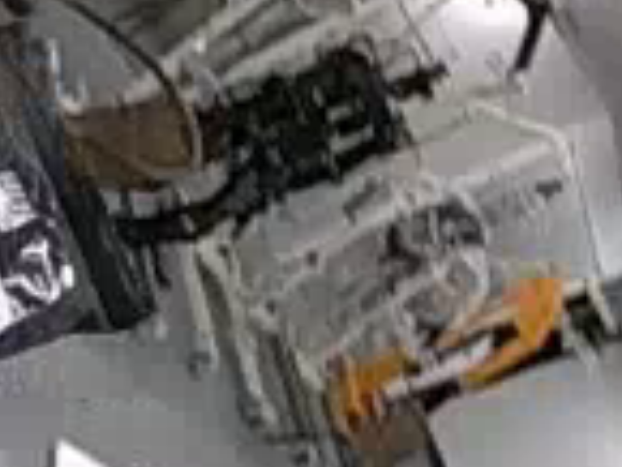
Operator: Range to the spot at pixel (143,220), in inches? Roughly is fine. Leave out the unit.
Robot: 133
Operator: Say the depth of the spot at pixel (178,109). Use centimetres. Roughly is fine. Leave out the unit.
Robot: 223
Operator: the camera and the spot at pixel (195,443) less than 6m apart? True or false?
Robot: True.
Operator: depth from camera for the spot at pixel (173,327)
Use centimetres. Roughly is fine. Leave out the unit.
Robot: 388
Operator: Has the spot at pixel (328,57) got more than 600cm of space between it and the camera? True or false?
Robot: False.
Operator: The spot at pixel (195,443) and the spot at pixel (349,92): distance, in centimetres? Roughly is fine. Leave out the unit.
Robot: 148
